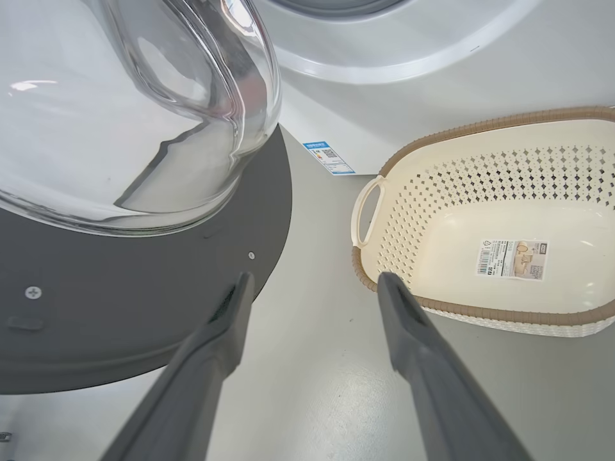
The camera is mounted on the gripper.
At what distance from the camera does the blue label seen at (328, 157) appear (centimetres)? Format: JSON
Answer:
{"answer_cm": 68.7}
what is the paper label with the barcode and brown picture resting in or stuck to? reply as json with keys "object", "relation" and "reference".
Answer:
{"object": "paper label", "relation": "in", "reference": "basket"}
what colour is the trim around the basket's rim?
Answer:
tan brown
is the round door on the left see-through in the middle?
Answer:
yes, the middle of it is clear like glass.
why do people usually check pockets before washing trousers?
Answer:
so things like tissues, coins or keys don't get washed by mistake and cause a mess or damage.
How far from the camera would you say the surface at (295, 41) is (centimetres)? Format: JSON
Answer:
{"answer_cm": 45.4}
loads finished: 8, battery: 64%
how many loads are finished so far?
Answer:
8 loads
